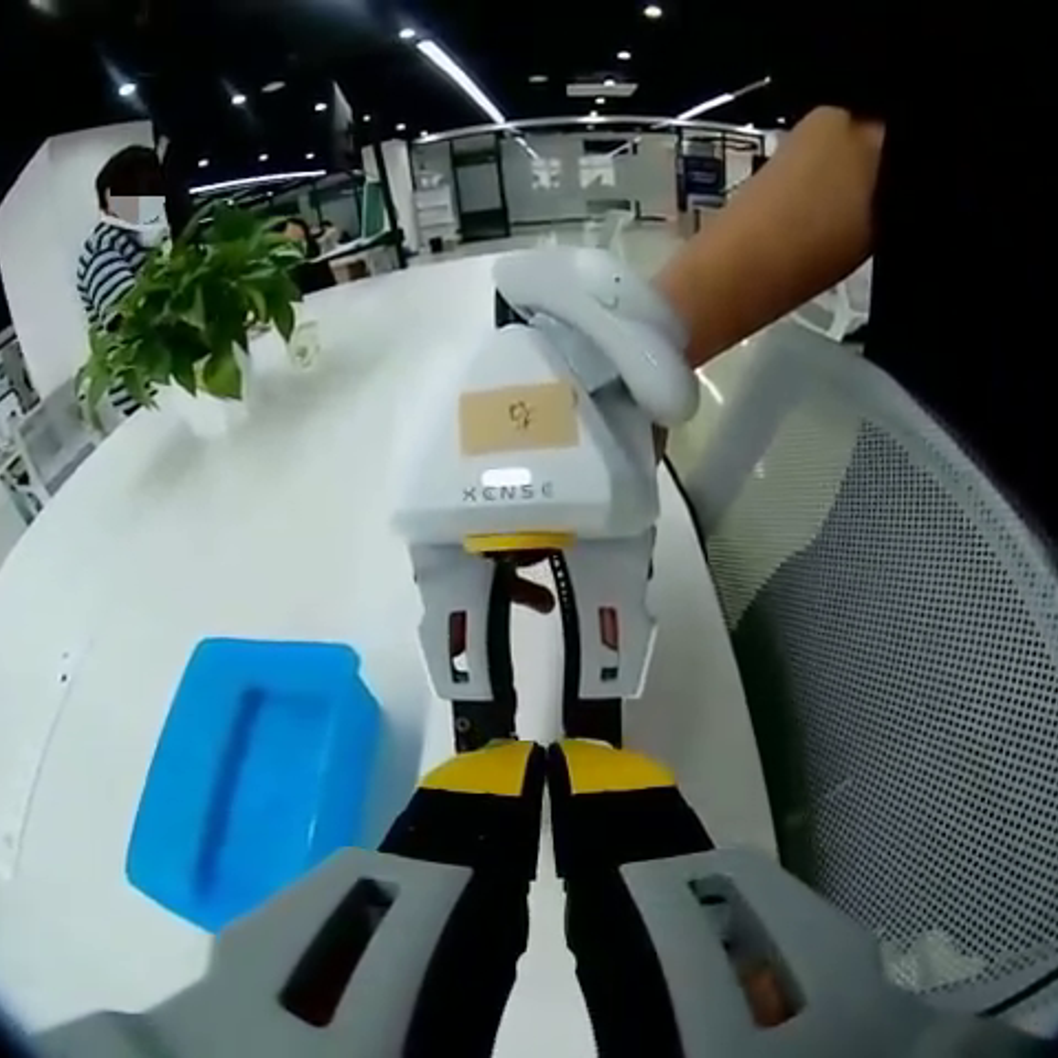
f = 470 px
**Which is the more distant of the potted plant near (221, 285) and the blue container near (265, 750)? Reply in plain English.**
Checking the potted plant near (221, 285) against the blue container near (265, 750), the farther from the camera turns out to be the potted plant.

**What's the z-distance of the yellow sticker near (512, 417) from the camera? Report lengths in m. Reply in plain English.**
The yellow sticker near (512, 417) has a depth from the camera of 0.098 m.

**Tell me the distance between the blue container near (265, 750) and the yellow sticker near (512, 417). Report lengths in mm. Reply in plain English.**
In the real scene, the blue container near (265, 750) and the yellow sticker near (512, 417) are separated by 260 mm, point to point.

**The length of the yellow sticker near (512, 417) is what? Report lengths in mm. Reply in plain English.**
Measured end to end, the yellow sticker near (512, 417) is approximately 25 mm.

